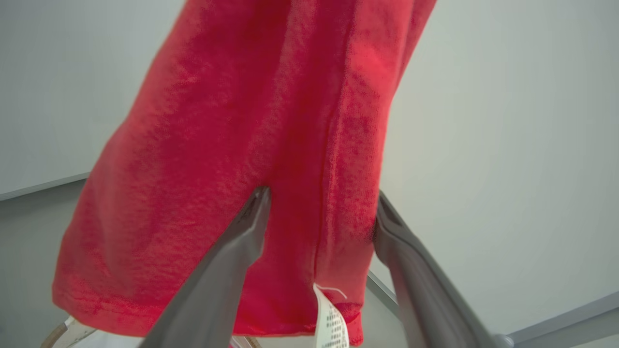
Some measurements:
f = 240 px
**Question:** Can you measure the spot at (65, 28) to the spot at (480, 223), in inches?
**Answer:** 32.5in or so.

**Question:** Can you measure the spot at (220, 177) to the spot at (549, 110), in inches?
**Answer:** 20.8in or so.

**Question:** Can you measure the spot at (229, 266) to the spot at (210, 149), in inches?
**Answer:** 2.4in or so.

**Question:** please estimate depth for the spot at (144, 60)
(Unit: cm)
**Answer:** 46.7cm, roughly.

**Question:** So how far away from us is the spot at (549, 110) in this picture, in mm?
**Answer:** It's 379mm away.

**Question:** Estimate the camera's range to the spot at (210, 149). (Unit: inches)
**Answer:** I'd estimate 4.4in.

